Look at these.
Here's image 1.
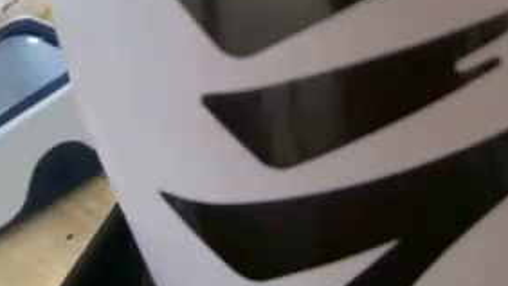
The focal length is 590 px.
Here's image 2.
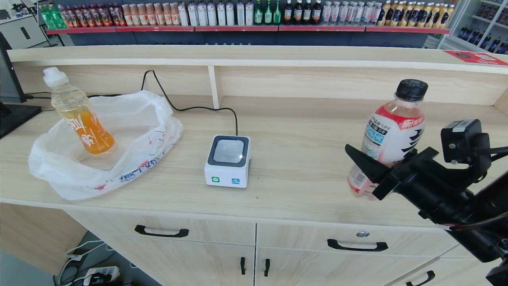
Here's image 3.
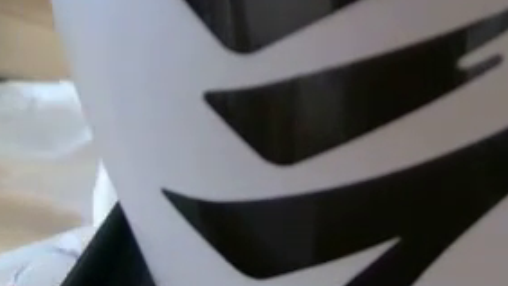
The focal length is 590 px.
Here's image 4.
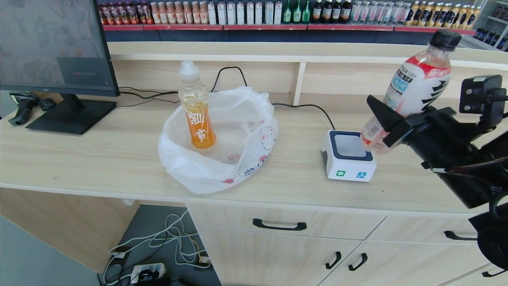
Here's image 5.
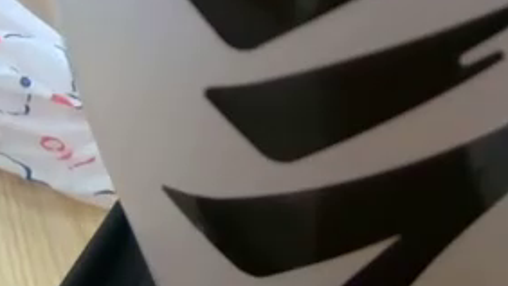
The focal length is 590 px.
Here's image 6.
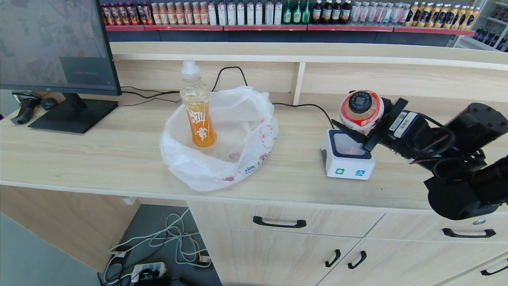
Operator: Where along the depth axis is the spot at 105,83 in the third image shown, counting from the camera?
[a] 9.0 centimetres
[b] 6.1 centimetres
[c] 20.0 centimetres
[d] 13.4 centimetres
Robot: [b] 6.1 centimetres
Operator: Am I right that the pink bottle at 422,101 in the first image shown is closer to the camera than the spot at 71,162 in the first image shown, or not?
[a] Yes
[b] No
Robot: [a] Yes
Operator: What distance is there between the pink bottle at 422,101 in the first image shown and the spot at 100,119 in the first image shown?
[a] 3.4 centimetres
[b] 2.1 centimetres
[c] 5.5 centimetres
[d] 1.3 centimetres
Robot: [a] 3.4 centimetres
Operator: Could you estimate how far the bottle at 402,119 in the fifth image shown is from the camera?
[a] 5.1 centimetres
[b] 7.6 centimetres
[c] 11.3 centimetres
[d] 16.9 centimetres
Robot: [a] 5.1 centimetres
